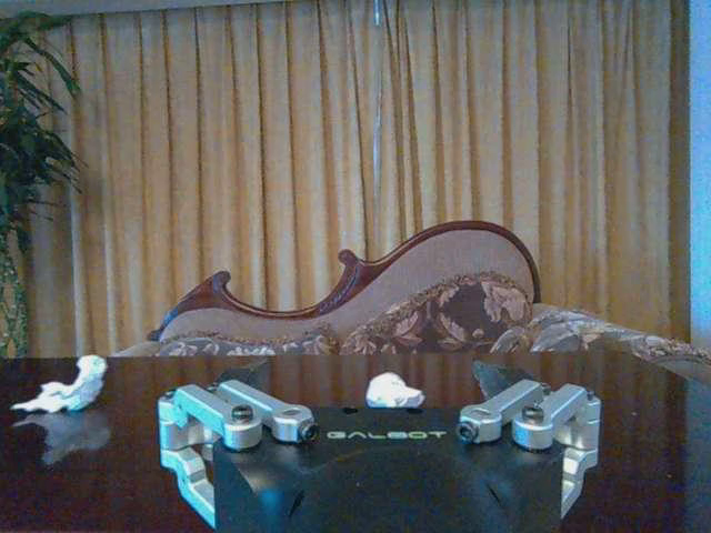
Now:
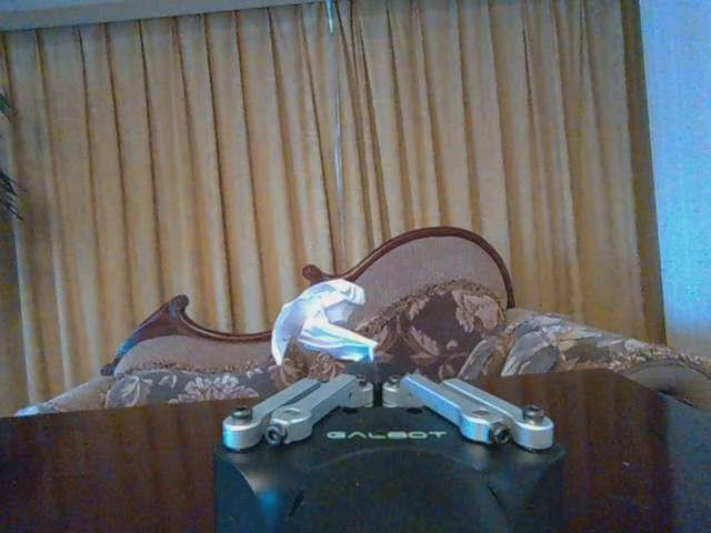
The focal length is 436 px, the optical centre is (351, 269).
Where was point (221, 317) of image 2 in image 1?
[257, 294]
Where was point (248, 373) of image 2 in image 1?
[284, 347]
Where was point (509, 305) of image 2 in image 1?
[535, 300]
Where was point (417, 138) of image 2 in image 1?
[454, 133]
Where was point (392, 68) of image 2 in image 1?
[435, 63]
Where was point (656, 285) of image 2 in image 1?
[684, 291]
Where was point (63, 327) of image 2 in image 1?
[111, 294]
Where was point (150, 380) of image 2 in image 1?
[195, 346]
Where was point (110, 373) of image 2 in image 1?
[156, 339]
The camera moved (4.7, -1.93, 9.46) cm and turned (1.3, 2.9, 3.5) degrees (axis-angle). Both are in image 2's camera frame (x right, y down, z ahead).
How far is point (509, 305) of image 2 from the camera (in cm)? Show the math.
Same point in image 1: (535, 300)
Lens distortion: small
Corrected for the turn = (535, 300) rotated by (-1.3, -2.9, -3.5) degrees = (512, 299)
Parallax in y = 299 - 305 = -6 px, too small to triangulate
Depth ≈ 174.4 cm
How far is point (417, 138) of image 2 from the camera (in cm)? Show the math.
Same point in image 1: (454, 133)
Lens distortion: small
Corrected for the turn = (454, 133) rotated by (-1.3, -2.9, -3.5) degrees = (422, 140)
Parallax in x = 422 - 417 = 5 px, too small to triangulate
Depth ≈ 229.1 cm
